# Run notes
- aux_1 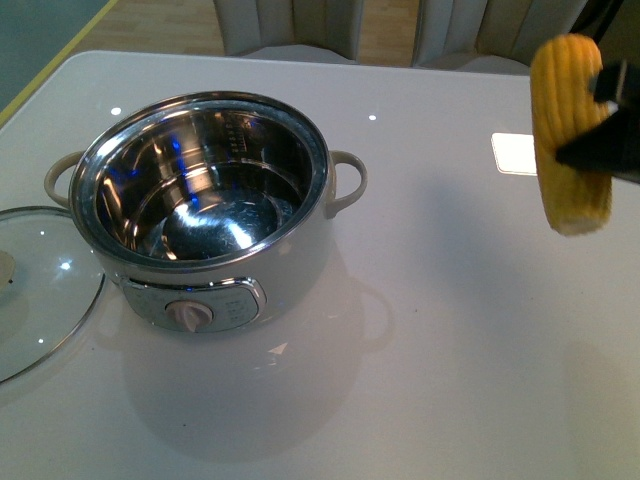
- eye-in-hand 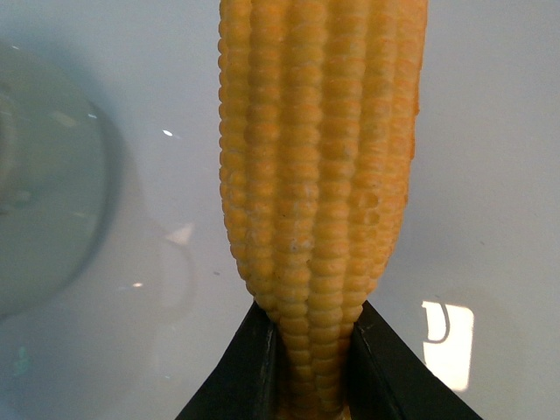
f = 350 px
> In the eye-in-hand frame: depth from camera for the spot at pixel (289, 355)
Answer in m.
0.077
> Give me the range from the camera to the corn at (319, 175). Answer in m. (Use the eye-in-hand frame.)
0.067
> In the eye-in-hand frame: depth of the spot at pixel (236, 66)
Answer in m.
0.068
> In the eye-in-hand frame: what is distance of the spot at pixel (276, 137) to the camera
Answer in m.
0.067
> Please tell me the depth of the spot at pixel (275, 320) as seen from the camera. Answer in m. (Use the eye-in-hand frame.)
0.074
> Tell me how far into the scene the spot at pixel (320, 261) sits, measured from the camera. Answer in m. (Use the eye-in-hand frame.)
0.069
